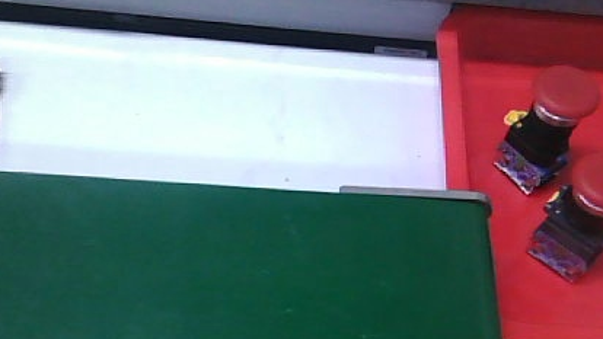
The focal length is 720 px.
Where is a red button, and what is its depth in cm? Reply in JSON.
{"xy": [567, 90], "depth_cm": 40.3}
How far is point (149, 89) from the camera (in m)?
0.480
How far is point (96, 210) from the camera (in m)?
0.348
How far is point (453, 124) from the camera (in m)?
0.443
